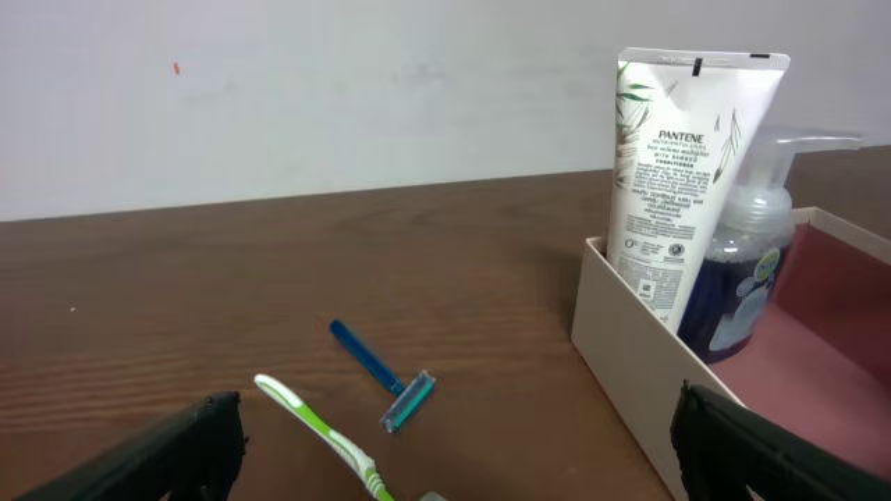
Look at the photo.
The alignment correction needed for the white Pantene tube in the tool frame is 123 mm right and 43 mm up.
For the fingertips to be even with the blue razor located at [412, 395], the arm must advance 159 mm.
The forward offset of the white Pantene tube from the gripper's fingertips along the approach axis is 166 mm.
The horizontal offset in the image from the tool tip to the toothbrush located at [273, 388] is 120 mm left.
The toothbrush located at [273, 388] lies ahead of the gripper tips, along the gripper axis, by 163 mm.
